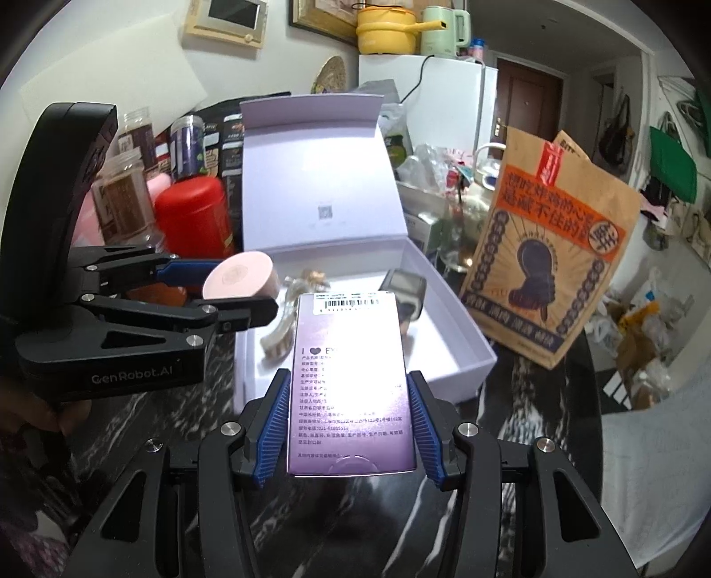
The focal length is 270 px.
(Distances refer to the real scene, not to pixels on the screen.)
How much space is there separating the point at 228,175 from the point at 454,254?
392 mm

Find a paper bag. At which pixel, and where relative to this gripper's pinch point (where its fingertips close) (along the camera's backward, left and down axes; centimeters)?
[556,267], offset (-8.6, -20.4, -7.2)

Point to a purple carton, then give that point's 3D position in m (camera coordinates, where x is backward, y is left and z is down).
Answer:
[351,377], at (-0.112, 0.000, 0.031)

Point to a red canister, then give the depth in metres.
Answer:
(193, 222), 0.288 metres

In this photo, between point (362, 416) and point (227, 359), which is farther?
point (227, 359)

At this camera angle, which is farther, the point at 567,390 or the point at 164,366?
the point at 567,390

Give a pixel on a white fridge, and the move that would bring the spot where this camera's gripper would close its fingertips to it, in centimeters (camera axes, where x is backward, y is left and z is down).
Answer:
[449,102], offset (-59.0, -34.3, -73.7)

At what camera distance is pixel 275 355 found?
10.39 inches

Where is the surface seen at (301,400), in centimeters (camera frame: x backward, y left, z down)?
(-10.6, 2.0, 4.0)

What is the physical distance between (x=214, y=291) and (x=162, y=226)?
0.221 meters

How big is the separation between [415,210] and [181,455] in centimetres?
42.7

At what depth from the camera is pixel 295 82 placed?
2.038 feet

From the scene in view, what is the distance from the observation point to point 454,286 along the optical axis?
0.385 metres

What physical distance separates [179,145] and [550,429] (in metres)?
0.606

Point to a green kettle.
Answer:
[443, 42]

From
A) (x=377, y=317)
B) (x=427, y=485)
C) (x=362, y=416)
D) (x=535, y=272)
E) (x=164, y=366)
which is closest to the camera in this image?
(x=164, y=366)

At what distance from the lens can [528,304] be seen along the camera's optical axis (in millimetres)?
252

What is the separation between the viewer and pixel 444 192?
442 millimetres

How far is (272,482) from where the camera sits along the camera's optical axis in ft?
0.608

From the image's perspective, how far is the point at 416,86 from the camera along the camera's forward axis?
70.1 centimetres

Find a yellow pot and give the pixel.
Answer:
[385, 28]

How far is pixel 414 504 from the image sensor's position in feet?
0.565

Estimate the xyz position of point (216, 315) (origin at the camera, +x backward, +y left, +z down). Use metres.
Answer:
(-0.116, 0.062, 0.006)
